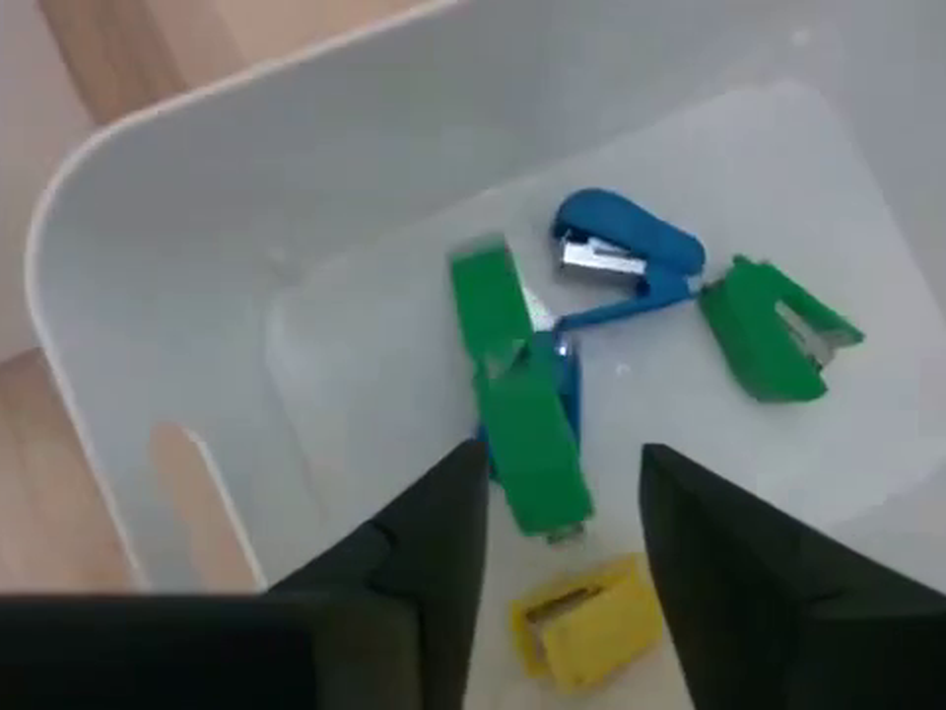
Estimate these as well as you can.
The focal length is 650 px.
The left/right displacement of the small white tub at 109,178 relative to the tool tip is 0.072 m left.
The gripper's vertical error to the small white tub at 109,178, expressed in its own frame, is 0.047 m up.
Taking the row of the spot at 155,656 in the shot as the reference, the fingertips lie above it.
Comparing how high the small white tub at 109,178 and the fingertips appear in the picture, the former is higher.
